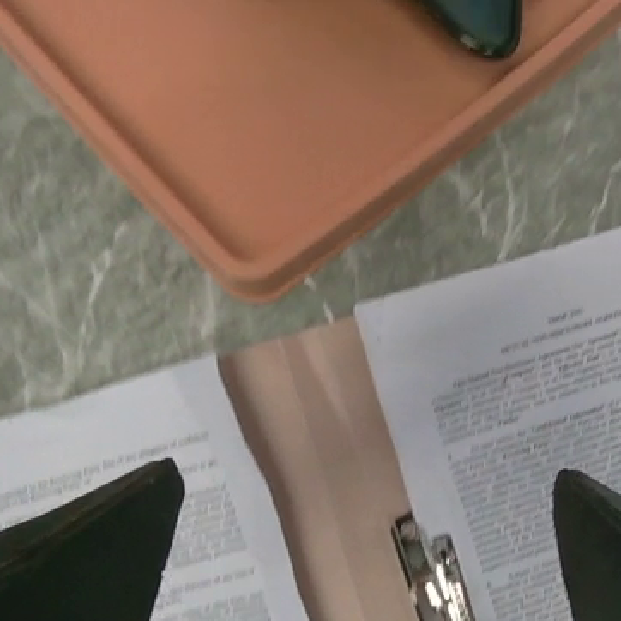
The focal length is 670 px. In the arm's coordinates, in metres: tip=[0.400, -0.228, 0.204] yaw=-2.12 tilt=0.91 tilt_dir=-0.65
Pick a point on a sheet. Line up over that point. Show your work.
Sheet: at (614, 355)
Going straight down, the gripper lands at: (331, 440)
Gap right in the image: about 0.146 m
Gap up in the image: about 0.046 m
Image right, in the arm's axes = (cos(yaw), sin(yaw)) = (cos(-2.12), sin(-2.12)) = (-0.522, -0.853)
Image up, in the arm's axes = (-sin(yaw), cos(yaw)) = (0.853, -0.522)
Move = gap right * image right + gap up * image up = 0.146 * (-0.522, -0.853) + 0.046 * (0.853, -0.522) = (-0.037, -0.149) m
Target = tip + move = (0.400, -0.228) + (-0.037, -0.149) = (0.363, -0.377) m
Length of the move = sqrt((-0.037)^2 + (-0.149)^2) = 0.154 m
Lined up before the move (within 0.02 m)? 0.154 >= 0.02, so no
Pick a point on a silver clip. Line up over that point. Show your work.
Silver clip: at (431, 566)
Going straight down, the gripper lands at: (331, 440)
Gap right in the image: about 0.050 m
Gap up in the image: about -0.063 m
Image right, in the arm's axes = (cos(yaw), sin(yaw)) = (cos(-2.12), sin(-2.12)) = (-0.522, -0.853)
Image up, in the arm's axes = (-sin(yaw), cos(yaw)) = (0.853, -0.522)
Move = gap right * image right + gap up * image up = 0.050 * (-0.522, -0.853) + (-0.063) * (0.853, -0.522) = (-0.080, -0.010) m
Target = tip + move = (0.400, -0.228) + (-0.080, -0.010) = (0.320, -0.238) m
Length of the move = sqrt((-0.080)^2 + (-0.010)^2) = 0.081 m
Lined up before the move (within 0.02 m)? 0.081 >= 0.02, so no
